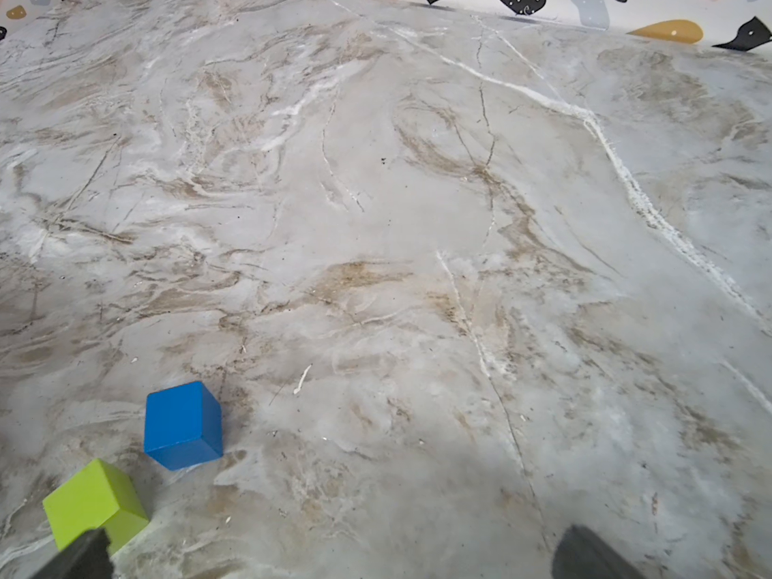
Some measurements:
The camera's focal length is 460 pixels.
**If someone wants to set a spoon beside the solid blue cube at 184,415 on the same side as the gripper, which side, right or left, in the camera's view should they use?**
right

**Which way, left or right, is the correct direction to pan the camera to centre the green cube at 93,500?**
left

